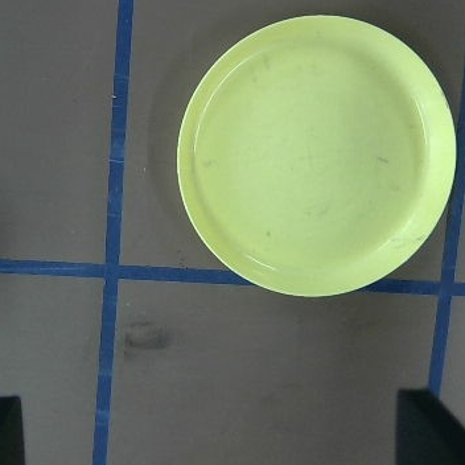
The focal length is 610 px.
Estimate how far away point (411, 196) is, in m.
0.420
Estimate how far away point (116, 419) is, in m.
0.439
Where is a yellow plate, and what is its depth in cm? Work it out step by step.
Pixel: (316, 151)
Edges: (316, 16), (316, 295)
Size in the image = 295 − 16 = 279 px
Actual size ≈ 18.6 cm
Depth = focal length × actual size / size in the image = 610 × 18.6 / 279 = 40.7 cm
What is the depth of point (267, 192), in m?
0.419
